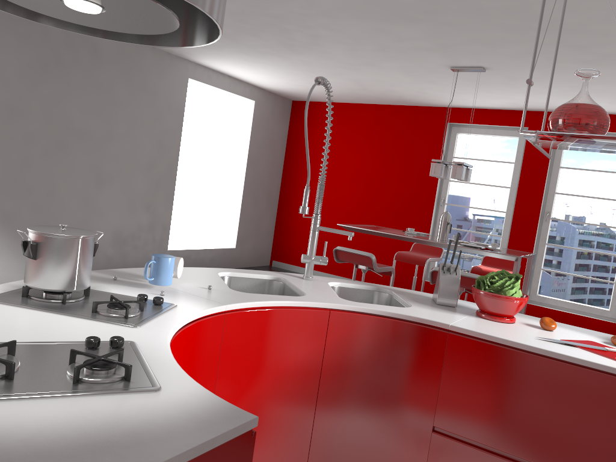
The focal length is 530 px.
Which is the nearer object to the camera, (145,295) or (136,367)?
(136,367)

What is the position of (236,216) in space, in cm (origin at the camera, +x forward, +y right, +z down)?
(767, -103, -20)

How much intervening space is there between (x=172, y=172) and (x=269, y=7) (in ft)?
9.63

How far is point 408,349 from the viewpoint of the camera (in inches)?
81.1

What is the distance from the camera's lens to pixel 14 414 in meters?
0.87

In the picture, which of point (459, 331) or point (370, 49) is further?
point (370, 49)

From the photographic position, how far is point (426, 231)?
23.3 feet

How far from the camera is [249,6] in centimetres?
406

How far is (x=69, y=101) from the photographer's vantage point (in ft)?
16.9

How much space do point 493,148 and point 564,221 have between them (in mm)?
1246

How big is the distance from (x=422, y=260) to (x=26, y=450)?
525cm

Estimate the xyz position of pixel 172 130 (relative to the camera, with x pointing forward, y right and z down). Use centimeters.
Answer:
(631, -161, -119)

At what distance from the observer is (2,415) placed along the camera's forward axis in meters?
0.86

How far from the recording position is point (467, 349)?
196 centimetres

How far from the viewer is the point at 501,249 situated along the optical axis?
15.7ft

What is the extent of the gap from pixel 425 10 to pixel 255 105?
4224 millimetres

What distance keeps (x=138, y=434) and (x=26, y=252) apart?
86cm

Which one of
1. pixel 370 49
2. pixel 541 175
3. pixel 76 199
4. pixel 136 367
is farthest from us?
pixel 541 175

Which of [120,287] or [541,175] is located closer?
[120,287]

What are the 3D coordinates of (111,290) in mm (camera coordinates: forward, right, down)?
(1769, -651, 198)

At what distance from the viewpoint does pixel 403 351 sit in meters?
2.07

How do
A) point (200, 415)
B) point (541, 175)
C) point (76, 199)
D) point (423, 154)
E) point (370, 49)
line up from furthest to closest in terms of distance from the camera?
point (423, 154) > point (541, 175) > point (76, 199) > point (370, 49) > point (200, 415)

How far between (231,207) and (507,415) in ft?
20.3
